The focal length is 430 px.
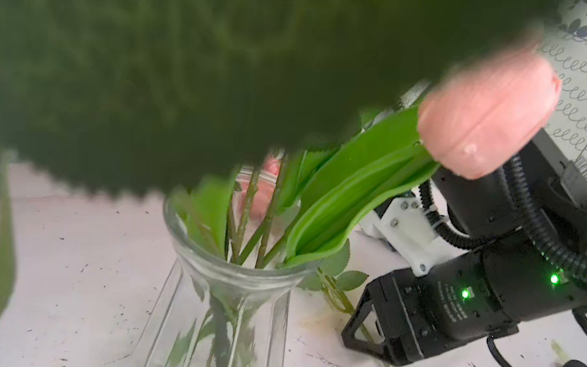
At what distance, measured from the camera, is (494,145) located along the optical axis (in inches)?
5.28

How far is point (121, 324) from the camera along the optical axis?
361mm

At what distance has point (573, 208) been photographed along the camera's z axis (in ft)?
0.844

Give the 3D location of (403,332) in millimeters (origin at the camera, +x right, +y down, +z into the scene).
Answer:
(84, 109, 334)

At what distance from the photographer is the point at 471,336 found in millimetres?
321

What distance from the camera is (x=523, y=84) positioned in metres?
0.133

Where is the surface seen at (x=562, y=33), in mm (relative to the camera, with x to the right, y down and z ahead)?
(374, -192, 652)

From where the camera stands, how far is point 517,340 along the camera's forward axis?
0.500 m

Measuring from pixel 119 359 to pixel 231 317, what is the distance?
166 mm

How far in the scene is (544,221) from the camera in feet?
0.873

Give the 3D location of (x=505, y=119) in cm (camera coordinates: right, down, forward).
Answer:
(6.1, -1.7, 13.2)

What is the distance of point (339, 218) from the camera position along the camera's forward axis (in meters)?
0.197

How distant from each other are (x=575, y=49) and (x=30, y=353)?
73.6 cm

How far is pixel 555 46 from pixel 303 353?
1.822 ft

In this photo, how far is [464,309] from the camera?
0.315 m

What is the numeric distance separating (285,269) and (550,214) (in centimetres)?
16.9
